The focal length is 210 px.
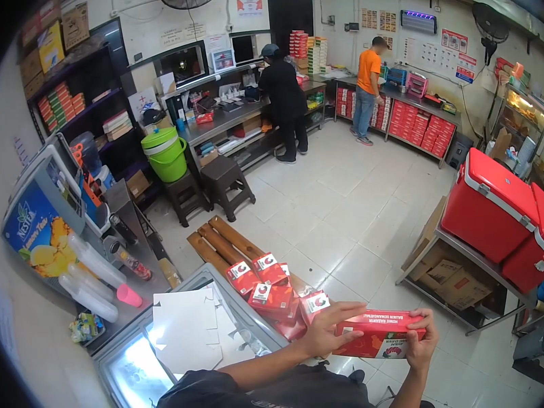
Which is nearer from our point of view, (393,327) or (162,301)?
(393,327)

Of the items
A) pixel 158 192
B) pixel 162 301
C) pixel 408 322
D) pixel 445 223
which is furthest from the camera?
pixel 158 192

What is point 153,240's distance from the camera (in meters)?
1.819

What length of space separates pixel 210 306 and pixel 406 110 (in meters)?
2.991

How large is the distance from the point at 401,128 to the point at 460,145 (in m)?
0.920

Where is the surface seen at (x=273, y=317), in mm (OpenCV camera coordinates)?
(-1, 493, 812)

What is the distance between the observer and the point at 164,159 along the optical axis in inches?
60.55

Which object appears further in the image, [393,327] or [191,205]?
[191,205]

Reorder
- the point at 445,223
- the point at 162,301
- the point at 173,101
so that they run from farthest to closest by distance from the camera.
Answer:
the point at 173,101
the point at 445,223
the point at 162,301

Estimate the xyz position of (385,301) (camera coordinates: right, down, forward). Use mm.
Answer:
(853, 755, 1302)

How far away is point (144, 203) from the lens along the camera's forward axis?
214.2cm

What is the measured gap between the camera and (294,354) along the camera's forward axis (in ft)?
1.123

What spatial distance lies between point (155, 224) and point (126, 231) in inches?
53.24

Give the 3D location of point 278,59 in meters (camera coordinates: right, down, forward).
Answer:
(0.039, -1.500, 1.789)

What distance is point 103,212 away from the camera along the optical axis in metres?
1.045

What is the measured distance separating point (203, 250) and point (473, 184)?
61.49 inches

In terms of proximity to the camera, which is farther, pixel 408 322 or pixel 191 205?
pixel 191 205

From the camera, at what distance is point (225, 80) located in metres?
2.226

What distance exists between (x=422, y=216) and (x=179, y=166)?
2409 mm

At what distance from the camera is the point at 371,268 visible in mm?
1543

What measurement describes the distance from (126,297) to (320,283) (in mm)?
1366

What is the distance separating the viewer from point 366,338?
0.305 m

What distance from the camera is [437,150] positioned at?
80.30 inches
